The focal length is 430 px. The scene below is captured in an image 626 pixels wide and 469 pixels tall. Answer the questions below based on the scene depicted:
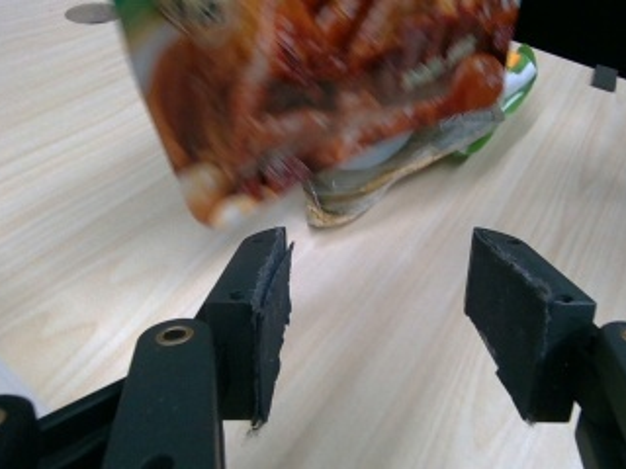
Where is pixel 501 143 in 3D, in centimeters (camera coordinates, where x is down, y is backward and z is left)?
(-6.8, -30.7, -14.1)

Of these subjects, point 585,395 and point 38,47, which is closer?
point 585,395

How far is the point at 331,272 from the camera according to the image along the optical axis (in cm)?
22.6

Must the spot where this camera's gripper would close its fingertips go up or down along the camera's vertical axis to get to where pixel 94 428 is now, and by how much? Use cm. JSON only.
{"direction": "down", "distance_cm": 2.1}

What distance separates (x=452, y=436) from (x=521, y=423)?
0.03 meters

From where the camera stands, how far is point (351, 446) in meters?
0.17

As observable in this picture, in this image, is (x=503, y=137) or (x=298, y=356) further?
(x=503, y=137)

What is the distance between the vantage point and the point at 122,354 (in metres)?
0.19

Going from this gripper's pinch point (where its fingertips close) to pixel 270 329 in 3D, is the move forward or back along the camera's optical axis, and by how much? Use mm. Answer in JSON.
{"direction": "back", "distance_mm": 30}

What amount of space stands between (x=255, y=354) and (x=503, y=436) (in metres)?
0.15

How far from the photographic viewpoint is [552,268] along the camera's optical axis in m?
0.08

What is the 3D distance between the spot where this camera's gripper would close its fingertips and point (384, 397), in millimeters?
97

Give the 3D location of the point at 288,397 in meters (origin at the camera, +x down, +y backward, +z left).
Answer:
(0.070, -0.183, 0.010)

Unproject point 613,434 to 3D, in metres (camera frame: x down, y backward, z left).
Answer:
(0.031, -0.062, -0.047)

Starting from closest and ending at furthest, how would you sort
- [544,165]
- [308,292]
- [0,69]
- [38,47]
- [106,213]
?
[308,292] → [106,213] → [544,165] → [0,69] → [38,47]

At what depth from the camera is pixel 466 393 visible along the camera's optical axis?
0.18 metres

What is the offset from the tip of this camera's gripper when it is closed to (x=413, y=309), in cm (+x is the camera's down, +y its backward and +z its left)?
(3.1, -10.0, -3.4)

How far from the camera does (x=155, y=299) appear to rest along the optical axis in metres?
0.21

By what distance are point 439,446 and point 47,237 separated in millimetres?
221

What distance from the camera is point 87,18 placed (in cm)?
40.2

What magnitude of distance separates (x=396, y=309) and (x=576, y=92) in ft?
0.97

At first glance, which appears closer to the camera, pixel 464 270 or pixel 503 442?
pixel 503 442

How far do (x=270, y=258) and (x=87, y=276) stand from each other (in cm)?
16.5

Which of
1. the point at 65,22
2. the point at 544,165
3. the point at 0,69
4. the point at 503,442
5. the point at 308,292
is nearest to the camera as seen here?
the point at 503,442

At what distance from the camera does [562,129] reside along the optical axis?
32.4 cm

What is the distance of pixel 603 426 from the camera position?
0.06m
